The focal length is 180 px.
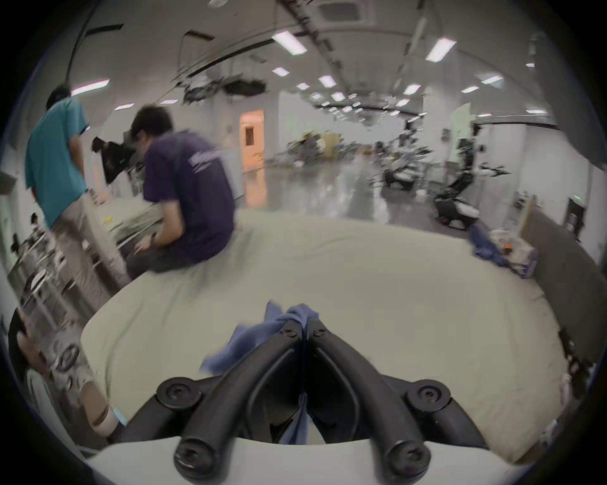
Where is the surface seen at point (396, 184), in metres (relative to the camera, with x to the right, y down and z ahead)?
(1.999, -1.278, 3.419)

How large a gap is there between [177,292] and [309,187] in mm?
3551

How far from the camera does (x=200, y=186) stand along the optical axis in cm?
49.5

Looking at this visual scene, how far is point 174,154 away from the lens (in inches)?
15.26

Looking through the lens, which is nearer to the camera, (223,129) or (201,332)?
(201,332)

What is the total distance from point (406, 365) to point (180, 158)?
79.2 centimetres

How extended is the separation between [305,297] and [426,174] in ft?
14.677

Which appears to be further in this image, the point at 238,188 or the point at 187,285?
the point at 238,188

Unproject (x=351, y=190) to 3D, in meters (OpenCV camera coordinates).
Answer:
(0.959, -1.049, 3.407)

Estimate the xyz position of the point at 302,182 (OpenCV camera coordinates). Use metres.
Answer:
(-0.037, -1.441, 4.082)

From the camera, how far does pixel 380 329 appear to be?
388 mm

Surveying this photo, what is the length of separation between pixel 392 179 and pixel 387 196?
636mm

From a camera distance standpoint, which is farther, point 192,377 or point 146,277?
point 146,277

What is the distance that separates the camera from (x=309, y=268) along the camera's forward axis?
1.993 feet

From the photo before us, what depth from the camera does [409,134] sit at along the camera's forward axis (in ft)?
9.393

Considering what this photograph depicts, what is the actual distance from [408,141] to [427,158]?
0.537 metres

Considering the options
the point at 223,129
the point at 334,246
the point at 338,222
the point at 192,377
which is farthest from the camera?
the point at 223,129

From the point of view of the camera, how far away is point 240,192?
2832 millimetres

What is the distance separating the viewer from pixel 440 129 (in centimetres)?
357.4

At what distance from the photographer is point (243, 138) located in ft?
20.446

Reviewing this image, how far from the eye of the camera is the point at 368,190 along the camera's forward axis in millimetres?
3415

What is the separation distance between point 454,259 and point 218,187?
1.015 m

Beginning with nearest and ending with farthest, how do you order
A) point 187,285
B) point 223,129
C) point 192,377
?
point 192,377
point 187,285
point 223,129
